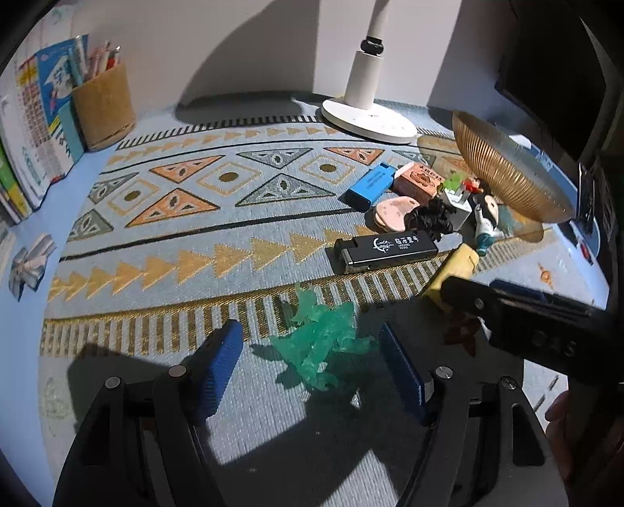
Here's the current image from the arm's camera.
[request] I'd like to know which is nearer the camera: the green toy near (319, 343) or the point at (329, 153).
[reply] the green toy near (319, 343)
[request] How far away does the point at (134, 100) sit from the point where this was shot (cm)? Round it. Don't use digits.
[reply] twenty-six centimetres
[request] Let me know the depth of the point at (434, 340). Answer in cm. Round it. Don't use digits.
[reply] fourteen centimetres
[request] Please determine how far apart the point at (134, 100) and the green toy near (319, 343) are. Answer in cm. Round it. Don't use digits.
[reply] forty-five centimetres
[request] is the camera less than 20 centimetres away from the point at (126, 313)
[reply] yes
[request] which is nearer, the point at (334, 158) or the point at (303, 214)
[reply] the point at (303, 214)
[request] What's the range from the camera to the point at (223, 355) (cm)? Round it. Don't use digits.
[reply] nine centimetres
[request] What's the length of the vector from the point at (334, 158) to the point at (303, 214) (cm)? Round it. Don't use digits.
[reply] ten centimetres
